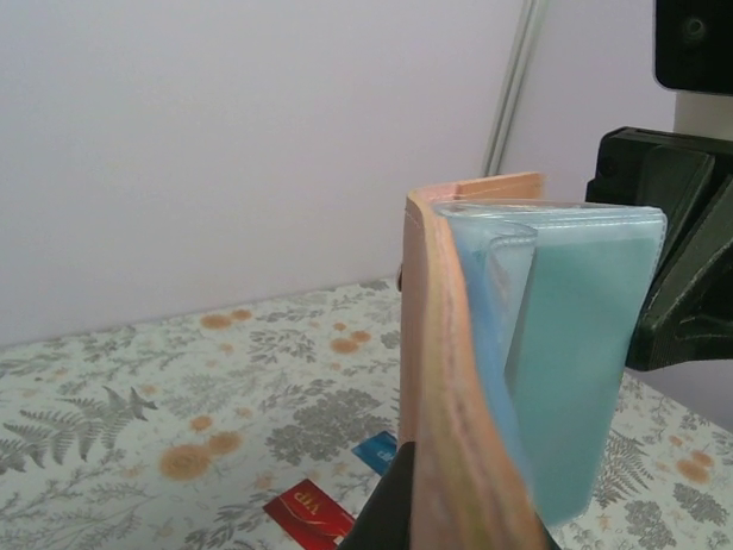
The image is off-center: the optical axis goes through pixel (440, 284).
position of the small red card wrt camera, x forward, y left, z up, units inches?
(18.3, 4.8, -8.2)

